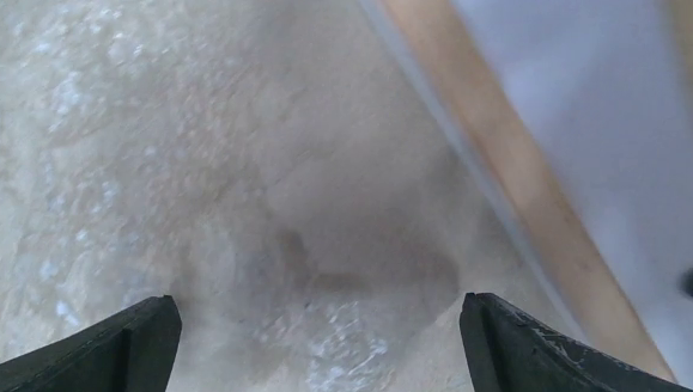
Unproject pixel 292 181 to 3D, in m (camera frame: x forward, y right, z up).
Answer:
(0.146, -0.015, 0.004)

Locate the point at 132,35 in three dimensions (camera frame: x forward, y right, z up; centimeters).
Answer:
(13.3, -5.5, 4.1)

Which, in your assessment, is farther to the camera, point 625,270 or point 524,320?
point 625,270

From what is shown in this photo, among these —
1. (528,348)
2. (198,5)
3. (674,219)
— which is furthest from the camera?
(674,219)

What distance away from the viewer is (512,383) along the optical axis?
0.115 meters

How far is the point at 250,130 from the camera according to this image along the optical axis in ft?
0.464

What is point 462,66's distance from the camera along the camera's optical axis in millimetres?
139

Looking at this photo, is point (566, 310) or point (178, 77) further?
point (566, 310)

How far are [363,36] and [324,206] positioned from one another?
0.048 meters

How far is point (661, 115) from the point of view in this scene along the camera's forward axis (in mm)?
146

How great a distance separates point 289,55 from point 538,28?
66mm

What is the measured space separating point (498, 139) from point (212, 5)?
0.276ft

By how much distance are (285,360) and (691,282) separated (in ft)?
0.432

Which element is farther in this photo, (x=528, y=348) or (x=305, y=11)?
(x=305, y=11)

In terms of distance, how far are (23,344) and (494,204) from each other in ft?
0.485

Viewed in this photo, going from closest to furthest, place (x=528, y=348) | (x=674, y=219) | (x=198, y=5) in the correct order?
(x=528, y=348) < (x=198, y=5) < (x=674, y=219)

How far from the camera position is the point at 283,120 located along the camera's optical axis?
14.1cm

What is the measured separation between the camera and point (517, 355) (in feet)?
0.366

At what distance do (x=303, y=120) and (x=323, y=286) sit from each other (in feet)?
0.164

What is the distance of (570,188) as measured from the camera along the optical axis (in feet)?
0.492

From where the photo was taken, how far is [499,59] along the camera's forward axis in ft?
0.456

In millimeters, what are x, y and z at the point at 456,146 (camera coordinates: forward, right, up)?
(147, 31, 14)

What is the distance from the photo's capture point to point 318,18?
13.5cm
